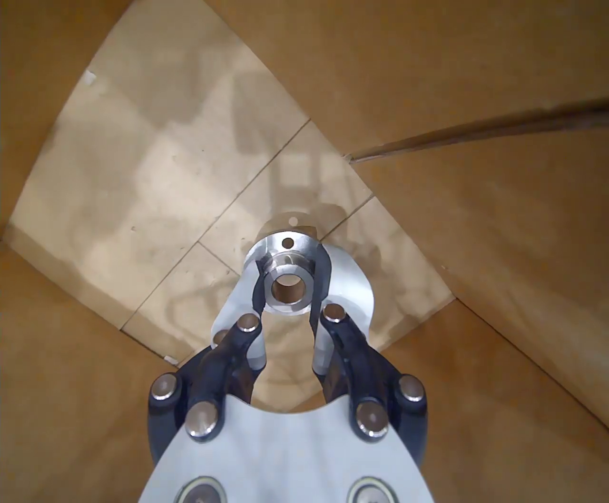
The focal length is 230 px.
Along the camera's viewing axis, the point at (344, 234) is 169 mm out.
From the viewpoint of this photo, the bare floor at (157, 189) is 154 mm away.
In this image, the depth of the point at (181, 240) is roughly 168 mm.
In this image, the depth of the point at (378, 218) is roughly 165 mm.
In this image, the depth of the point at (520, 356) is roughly 128 mm.
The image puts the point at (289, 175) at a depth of 153 mm.
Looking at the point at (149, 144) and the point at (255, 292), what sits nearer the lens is the point at (255, 292).
